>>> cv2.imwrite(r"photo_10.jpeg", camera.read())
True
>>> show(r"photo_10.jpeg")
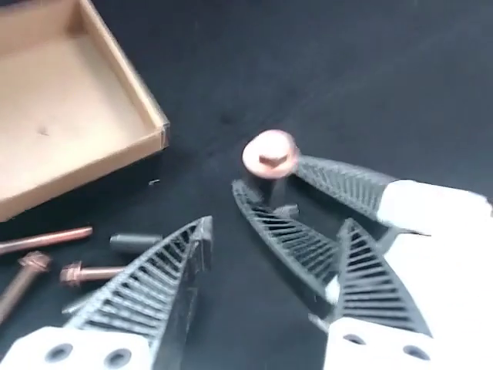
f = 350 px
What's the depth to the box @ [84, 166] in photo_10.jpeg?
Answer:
Roughly 0.254 m
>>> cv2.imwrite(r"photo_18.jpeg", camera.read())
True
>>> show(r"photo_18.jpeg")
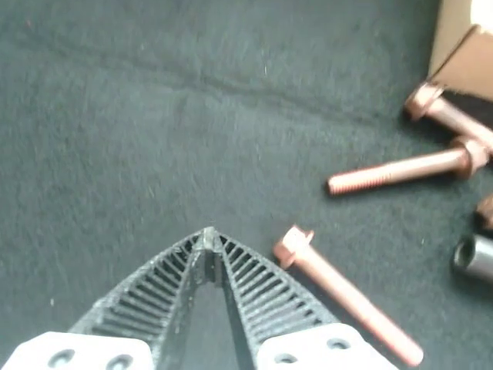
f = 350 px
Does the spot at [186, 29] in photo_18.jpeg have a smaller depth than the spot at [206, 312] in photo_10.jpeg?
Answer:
Yes
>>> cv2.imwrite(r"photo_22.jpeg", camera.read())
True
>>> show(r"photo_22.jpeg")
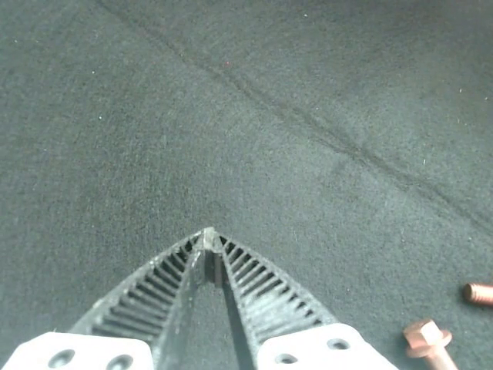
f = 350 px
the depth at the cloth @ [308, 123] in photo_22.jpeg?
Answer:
Roughly 0.202 m
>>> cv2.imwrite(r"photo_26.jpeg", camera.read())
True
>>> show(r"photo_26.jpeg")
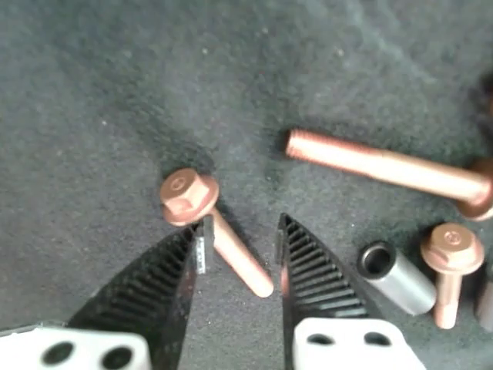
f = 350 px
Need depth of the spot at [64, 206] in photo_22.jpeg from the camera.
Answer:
Roughly 0.176 m
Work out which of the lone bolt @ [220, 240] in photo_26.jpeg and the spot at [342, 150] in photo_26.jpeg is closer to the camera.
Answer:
The spot at [342, 150] in photo_26.jpeg
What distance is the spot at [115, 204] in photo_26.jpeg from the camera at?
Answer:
Roughly 0.136 m
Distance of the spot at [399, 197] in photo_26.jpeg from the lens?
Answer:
Roughly 0.119 m
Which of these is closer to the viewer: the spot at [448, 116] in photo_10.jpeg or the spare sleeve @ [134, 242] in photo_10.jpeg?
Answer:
The spare sleeve @ [134, 242] in photo_10.jpeg
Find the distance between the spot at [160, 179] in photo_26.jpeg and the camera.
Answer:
Roughly 0.126 m
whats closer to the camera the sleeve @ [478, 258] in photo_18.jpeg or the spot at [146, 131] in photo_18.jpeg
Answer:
The sleeve @ [478, 258] in photo_18.jpeg
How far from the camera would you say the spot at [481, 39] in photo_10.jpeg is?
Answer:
Roughly 0.463 m
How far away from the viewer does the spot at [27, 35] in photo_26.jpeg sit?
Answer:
Roughly 0.099 m
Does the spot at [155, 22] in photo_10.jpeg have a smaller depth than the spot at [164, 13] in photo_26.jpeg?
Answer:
No
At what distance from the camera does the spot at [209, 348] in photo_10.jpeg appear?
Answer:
Roughly 0.271 m
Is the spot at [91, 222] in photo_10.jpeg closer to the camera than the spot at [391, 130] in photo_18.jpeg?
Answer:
No
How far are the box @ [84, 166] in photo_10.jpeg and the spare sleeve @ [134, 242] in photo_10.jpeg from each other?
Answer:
Roughly 0.070 m
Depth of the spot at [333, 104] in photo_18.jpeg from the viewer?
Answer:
Roughly 0.177 m
